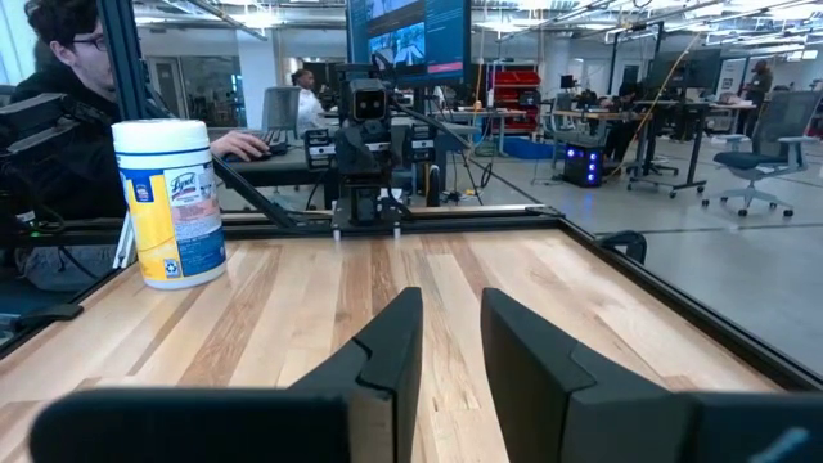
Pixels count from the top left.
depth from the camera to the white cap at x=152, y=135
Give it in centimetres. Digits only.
49.2

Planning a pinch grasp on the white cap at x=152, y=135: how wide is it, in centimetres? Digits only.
4.0

